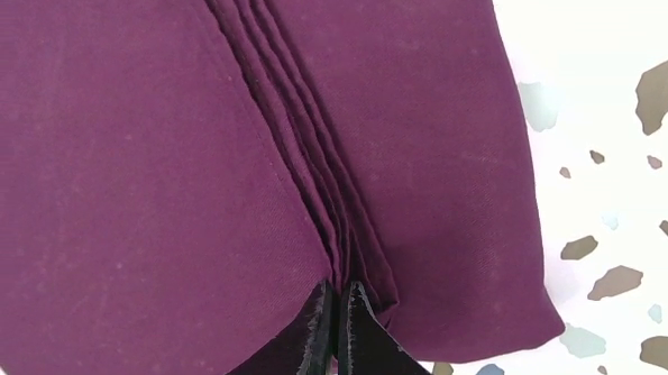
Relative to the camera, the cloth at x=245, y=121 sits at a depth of 0.145m.
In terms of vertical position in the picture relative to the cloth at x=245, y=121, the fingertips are further down.
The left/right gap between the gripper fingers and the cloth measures 0.032m left.
